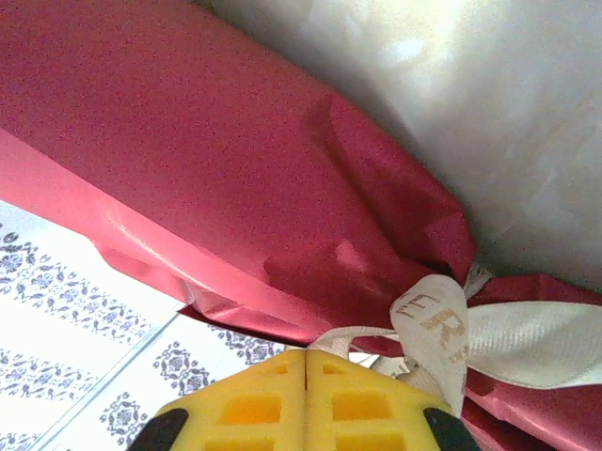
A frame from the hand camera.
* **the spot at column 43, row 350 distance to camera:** 22.8 in
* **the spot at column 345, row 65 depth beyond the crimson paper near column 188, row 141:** 1.3 in
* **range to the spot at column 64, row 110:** 3.3 in
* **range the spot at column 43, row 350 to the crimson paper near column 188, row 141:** 25.8 in
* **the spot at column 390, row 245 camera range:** 4.4 in
